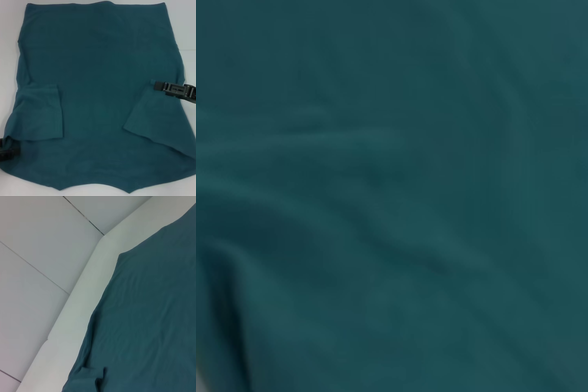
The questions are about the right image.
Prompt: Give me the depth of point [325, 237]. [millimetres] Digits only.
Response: 294

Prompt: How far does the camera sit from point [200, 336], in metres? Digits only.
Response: 0.245

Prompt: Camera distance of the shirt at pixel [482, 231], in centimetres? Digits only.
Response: 34.0

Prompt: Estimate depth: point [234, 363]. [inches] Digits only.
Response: 9.6

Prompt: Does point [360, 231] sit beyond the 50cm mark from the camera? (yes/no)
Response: No.

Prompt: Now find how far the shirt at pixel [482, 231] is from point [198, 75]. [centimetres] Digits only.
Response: 11.7

